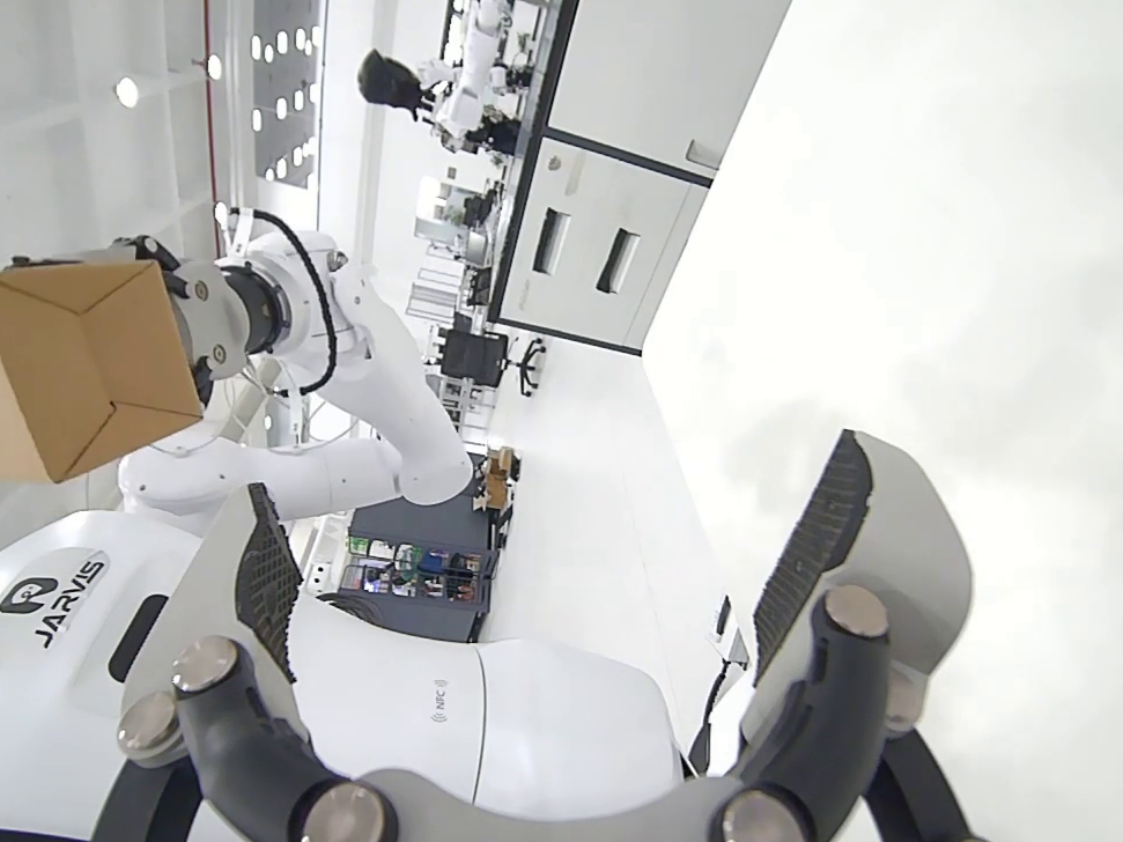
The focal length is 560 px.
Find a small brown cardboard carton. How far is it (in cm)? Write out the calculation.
Position in the image: (26, 374)
Endpoints: (5, 269), (68, 478)
Size in the image = √((68 - 5)² + (478 - 269)²) = 218 px
Real size ≈ 8.5 cm
Distance = focal length · real size / size in the image = 560 · 8.5 / 218 = 21.8 cm
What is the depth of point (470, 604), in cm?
502.3
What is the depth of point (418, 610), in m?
4.937
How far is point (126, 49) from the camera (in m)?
4.864
